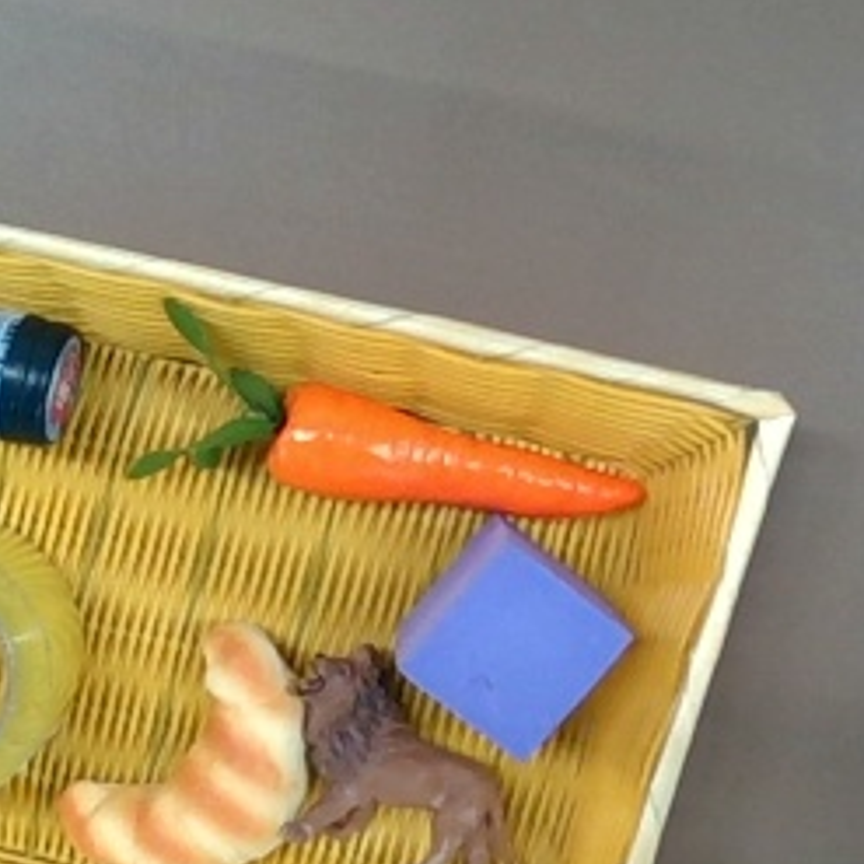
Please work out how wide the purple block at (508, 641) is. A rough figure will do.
7 centimetres
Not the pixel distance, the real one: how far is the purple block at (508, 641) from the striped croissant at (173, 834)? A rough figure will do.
16 centimetres
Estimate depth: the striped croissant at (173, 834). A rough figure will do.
53 centimetres
